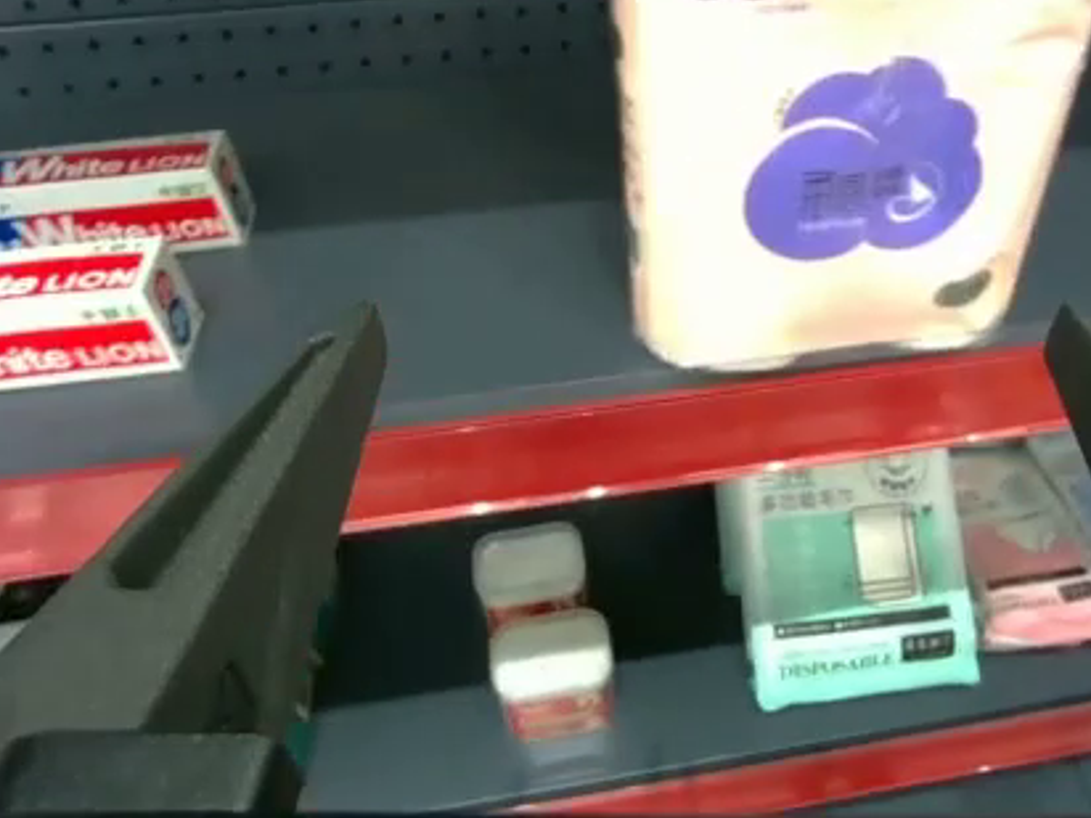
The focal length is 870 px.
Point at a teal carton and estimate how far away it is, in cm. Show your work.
Location: (848, 538)
Opposite edges: (743, 594), (963, 565)
Size in pixels = sqrt((963 - 743)^2 + (594 - 565)^2) = 222 px
Actual size: about 17.4 cm
Distance = focal length * actual size / size in pixels = 870 * 17.4 / 222 = 68.2 cm
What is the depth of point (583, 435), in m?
0.339
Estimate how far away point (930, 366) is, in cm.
34.9
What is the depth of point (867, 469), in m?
0.656
